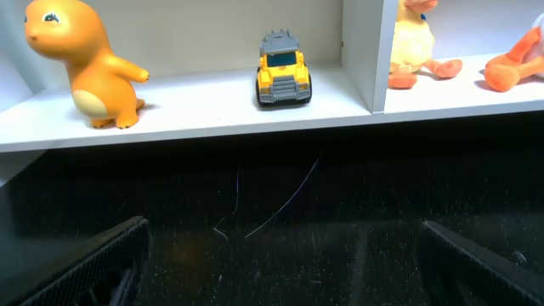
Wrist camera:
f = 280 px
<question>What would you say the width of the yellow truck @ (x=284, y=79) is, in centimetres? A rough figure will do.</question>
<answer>5</answer>
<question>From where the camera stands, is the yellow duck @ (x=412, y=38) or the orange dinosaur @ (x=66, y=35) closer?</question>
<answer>orange dinosaur</answer>
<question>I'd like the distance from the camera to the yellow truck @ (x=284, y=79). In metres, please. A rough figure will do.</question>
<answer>0.30</answer>
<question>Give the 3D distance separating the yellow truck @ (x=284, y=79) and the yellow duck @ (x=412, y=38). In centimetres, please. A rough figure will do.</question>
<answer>17</answer>
